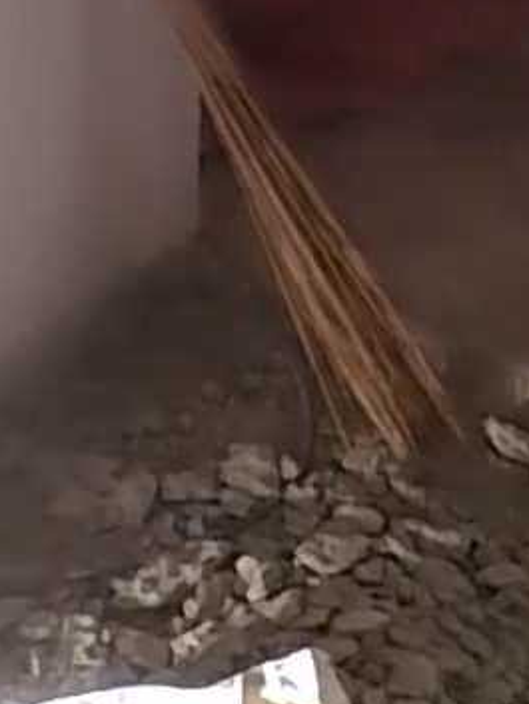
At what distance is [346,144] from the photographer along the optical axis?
179.5cm

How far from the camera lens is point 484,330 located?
66.87 inches

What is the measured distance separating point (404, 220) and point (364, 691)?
84.6cm

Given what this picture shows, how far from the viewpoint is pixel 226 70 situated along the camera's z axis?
1.25 metres

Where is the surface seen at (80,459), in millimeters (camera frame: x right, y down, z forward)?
(-191, 112, 1309)

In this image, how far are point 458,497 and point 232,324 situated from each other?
1.342 feet

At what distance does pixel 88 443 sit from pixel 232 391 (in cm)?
19.1

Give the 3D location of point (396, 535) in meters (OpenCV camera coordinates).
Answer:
(0.126, 0.175, 1.198)

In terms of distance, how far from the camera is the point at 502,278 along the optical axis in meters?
1.67

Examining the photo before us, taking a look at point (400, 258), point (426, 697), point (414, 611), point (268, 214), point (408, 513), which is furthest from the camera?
point (400, 258)

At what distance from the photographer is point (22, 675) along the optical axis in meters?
1.04

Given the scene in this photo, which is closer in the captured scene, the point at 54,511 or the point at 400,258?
the point at 54,511

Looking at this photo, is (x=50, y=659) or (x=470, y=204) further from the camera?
(x=470, y=204)

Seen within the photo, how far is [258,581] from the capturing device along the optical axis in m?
1.13

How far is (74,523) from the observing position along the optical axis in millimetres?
1247

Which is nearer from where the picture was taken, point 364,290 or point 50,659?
point 50,659

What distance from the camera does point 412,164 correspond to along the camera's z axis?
5.985 ft

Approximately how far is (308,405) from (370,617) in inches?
15.95

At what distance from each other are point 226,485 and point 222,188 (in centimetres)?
58.2

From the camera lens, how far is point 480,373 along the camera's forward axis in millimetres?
1370

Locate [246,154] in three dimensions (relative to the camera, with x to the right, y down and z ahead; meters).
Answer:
(-0.019, -0.210, 1.330)

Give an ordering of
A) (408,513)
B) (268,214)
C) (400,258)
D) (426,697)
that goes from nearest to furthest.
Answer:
(426,697), (408,513), (268,214), (400,258)

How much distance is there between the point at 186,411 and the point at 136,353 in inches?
6.09
